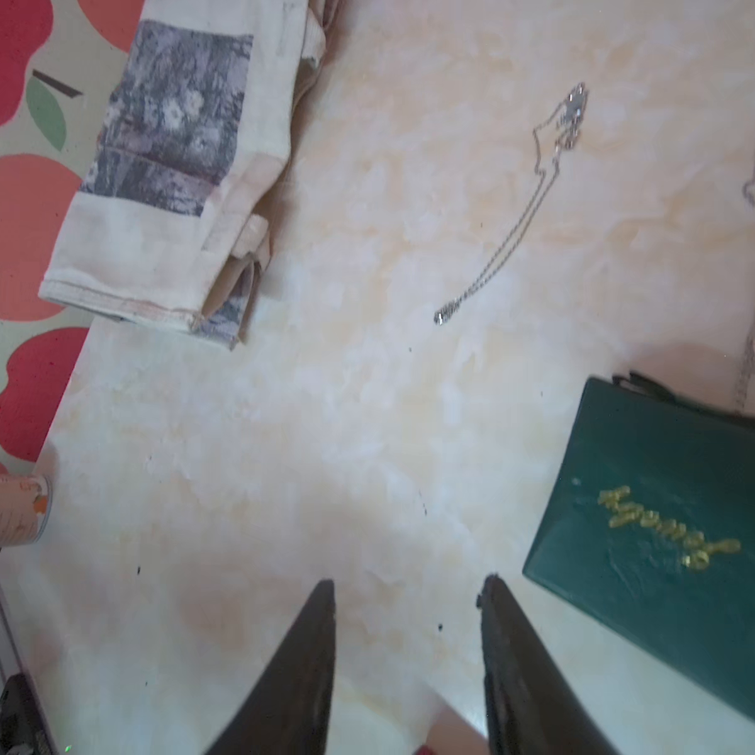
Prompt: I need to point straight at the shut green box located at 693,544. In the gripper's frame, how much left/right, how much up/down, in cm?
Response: Right 10.3 cm / down 3.3 cm

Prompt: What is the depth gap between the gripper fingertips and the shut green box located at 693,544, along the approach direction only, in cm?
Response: Approximately 4.7 cm

